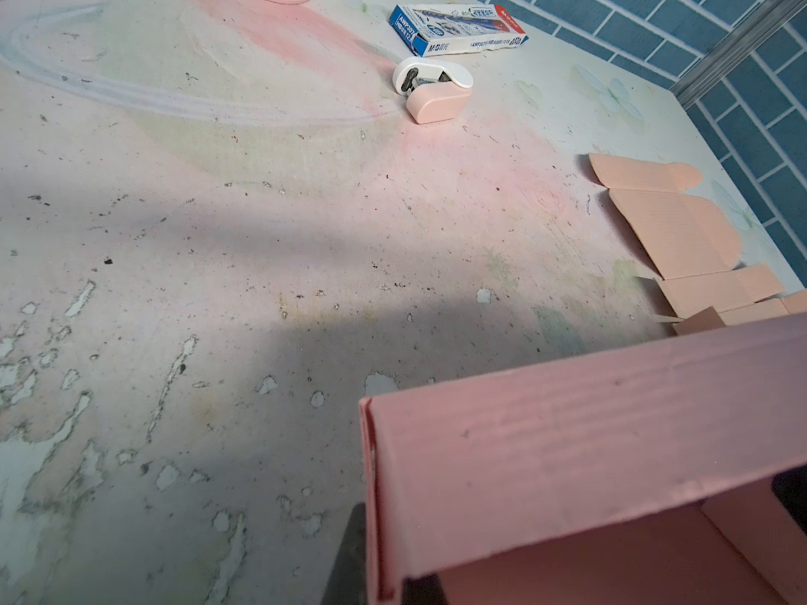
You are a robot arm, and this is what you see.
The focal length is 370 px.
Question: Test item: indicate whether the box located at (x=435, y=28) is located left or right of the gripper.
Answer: right

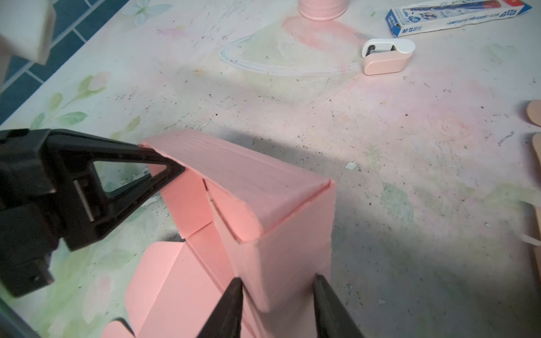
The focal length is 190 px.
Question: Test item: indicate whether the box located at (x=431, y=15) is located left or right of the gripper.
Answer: right

